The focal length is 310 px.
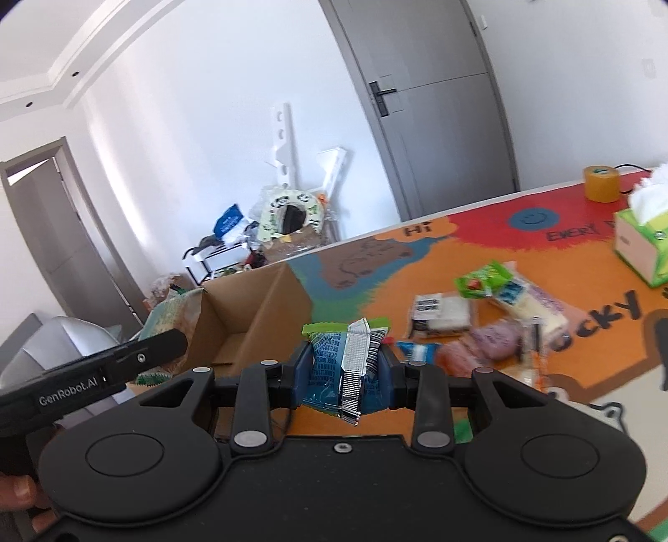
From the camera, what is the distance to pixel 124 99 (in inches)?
66.57

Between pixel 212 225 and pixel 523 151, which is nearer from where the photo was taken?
pixel 523 151

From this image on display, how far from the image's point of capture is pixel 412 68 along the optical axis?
1.532 m

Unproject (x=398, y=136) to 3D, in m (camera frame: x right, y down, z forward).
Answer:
(0.339, -0.856, 1.764)

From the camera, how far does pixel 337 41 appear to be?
1.486 m

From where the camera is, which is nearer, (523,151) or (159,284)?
(523,151)

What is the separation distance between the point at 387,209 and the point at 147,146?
1.887 metres

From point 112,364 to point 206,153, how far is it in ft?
7.156

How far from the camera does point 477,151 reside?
1747 millimetres

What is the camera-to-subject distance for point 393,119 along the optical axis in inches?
67.49

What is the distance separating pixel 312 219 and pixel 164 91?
149.7 centimetres

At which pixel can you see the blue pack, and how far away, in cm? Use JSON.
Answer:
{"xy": [330, 371], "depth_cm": 12.5}

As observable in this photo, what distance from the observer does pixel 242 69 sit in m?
1.608

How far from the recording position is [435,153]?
70.59 inches

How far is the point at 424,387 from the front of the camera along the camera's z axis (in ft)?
0.267

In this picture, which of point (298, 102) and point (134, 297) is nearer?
point (298, 102)

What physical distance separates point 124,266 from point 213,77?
1808mm

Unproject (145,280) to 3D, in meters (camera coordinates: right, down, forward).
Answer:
(-1.835, 0.048, 2.485)
